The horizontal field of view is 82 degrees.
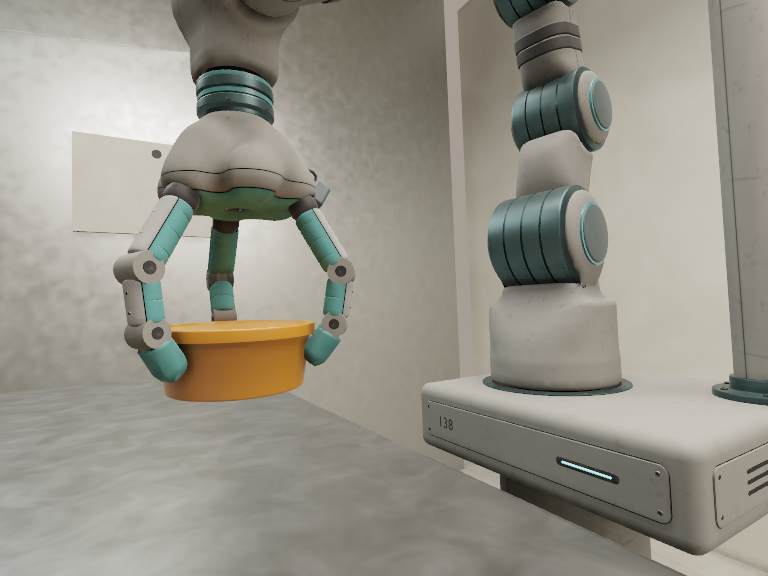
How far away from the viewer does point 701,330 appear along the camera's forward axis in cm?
175.7

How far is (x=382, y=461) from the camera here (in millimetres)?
449

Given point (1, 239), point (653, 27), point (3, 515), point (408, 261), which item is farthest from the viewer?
point (408, 261)

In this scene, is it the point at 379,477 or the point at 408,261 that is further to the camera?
the point at 408,261

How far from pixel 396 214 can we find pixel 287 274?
2.441ft

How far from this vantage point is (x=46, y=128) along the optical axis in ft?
5.67

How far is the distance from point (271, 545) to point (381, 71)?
2658 mm

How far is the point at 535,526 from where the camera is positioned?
1.011ft

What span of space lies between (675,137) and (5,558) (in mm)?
2270

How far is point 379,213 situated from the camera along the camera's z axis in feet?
8.14

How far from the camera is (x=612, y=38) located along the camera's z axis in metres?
2.06

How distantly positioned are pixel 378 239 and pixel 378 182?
0.33 metres

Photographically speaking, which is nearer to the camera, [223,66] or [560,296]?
[223,66]

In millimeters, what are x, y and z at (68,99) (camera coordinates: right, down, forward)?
(-1266, -756, 1769)

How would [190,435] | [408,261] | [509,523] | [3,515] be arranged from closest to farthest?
[509,523], [3,515], [190,435], [408,261]

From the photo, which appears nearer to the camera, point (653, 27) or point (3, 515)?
point (3, 515)

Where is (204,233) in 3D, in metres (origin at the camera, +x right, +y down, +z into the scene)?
(-0.808, -0.245, 1.984)

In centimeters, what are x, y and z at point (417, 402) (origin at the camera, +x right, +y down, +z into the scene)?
(19.3, 66.1, 254.3)

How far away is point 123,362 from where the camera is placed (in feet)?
5.96

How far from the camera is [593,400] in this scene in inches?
17.47

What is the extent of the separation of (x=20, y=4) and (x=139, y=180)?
76.0cm

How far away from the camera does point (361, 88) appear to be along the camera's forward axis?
246.7cm

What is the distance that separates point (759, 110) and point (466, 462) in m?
2.70
